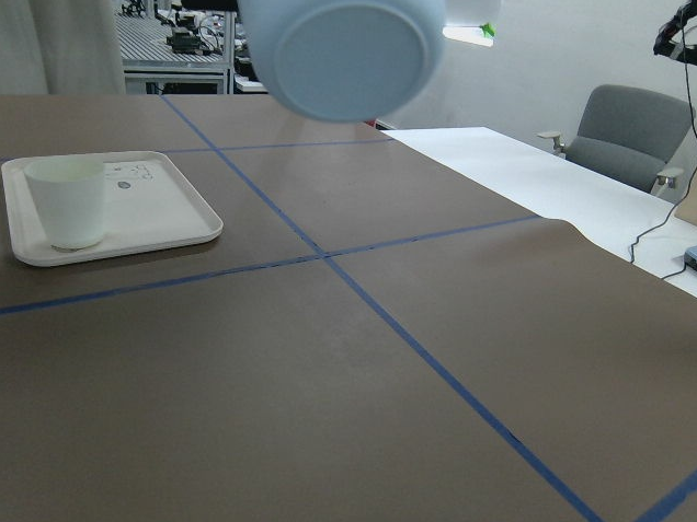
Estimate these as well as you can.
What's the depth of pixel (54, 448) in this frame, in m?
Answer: 0.336
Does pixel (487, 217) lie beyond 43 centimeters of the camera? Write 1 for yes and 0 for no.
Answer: 1
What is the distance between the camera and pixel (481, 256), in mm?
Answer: 659
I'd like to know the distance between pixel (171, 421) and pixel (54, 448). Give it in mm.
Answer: 75
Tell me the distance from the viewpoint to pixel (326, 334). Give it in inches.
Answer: 18.8
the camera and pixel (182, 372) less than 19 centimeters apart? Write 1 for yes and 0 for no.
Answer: 0
